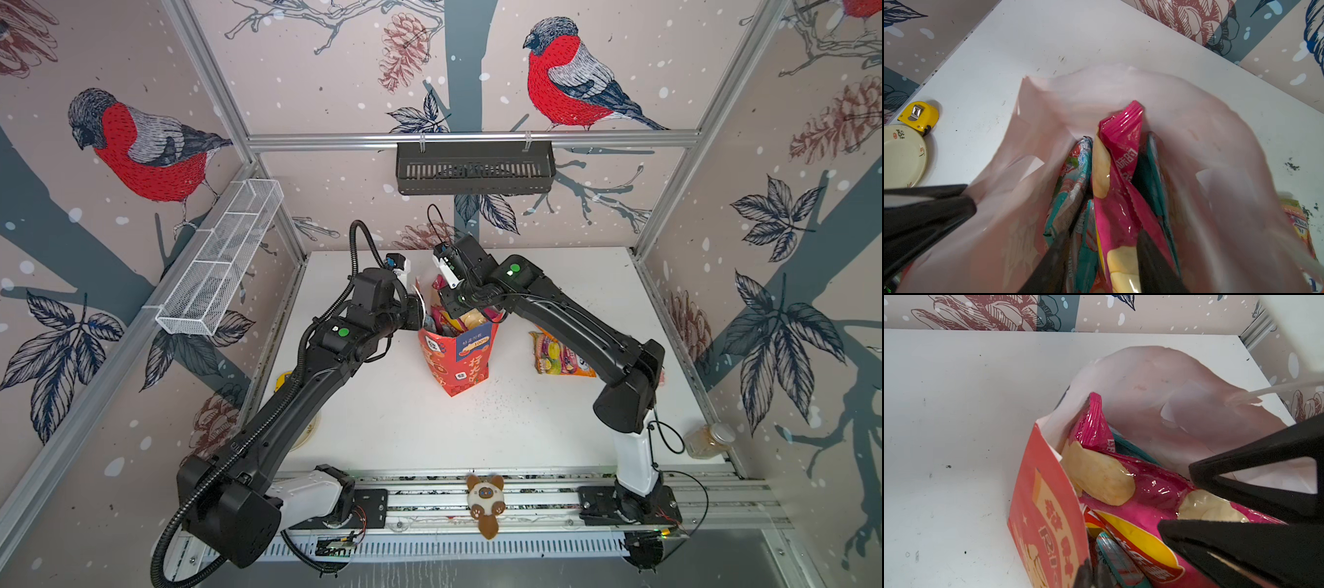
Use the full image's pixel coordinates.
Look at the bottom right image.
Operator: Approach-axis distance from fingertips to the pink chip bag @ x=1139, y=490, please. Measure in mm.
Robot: 75 millimetres
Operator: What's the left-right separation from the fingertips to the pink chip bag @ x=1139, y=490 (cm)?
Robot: 3.6 centimetres right
